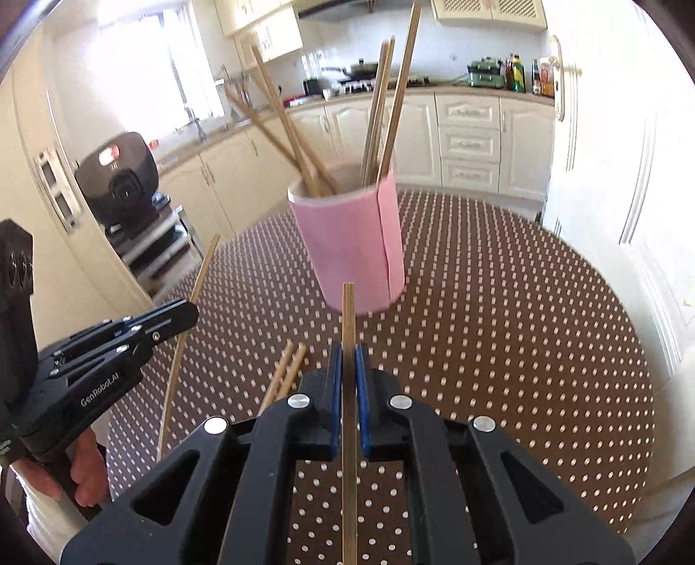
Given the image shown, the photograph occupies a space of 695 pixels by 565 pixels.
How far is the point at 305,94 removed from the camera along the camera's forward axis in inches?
71.67

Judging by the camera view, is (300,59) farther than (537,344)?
Yes

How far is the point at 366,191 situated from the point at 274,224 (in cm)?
28.3

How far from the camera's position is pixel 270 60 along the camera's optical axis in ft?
5.31

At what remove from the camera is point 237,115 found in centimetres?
184.4

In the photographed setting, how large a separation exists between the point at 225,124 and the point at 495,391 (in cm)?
242.9

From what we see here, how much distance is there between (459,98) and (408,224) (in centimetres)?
136.7

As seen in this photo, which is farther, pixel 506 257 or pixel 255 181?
pixel 255 181

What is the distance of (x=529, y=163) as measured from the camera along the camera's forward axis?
3.850 feet

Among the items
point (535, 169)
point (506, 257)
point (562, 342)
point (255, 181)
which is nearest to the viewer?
point (562, 342)

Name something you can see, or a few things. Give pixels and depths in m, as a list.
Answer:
- pink cylindrical holder (352, 248): 0.205 m

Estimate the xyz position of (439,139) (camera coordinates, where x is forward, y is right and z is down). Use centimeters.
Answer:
(137.9, 56.2, -87.4)

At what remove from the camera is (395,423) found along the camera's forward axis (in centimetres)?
7.4

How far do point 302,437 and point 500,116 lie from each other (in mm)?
1650

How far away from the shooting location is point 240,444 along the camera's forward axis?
6.3 cm

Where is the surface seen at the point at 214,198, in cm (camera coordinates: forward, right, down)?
(142.9, -80.2, -51.8)

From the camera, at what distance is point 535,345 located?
180 millimetres

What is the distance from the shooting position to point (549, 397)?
146mm
